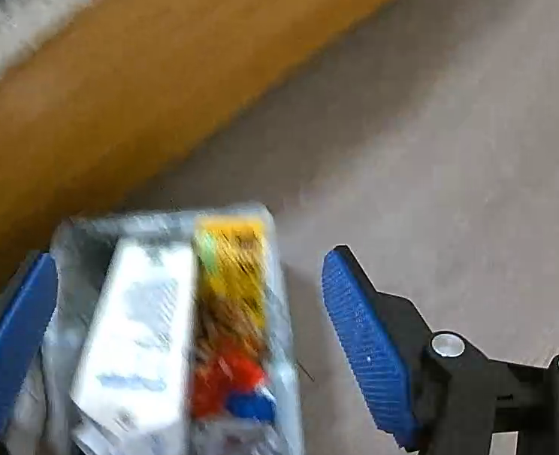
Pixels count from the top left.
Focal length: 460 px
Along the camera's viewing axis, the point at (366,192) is 23.3 inches out.
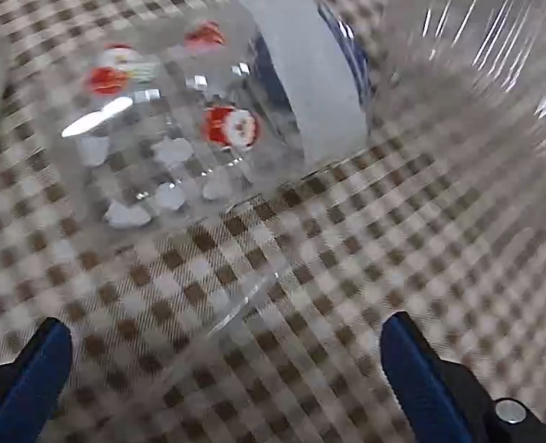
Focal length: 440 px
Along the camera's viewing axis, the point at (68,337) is 4.1 inches out.
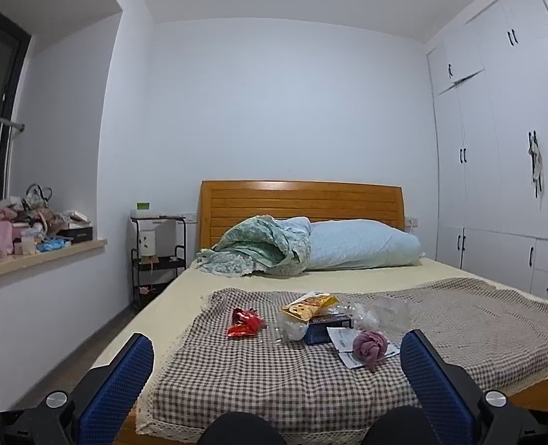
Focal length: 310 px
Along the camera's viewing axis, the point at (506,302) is 39.5 inches out.
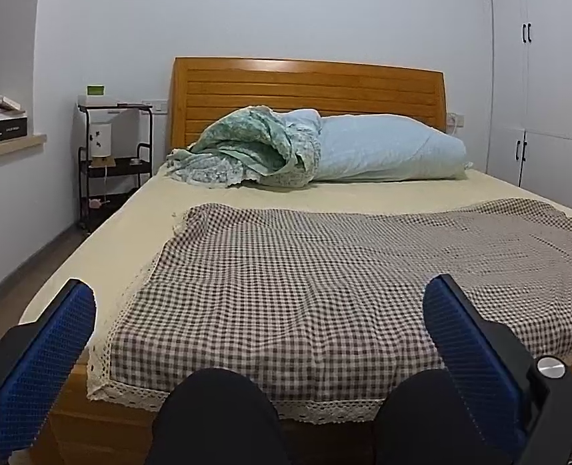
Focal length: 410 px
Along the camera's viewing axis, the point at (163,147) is 94.6 inches out.
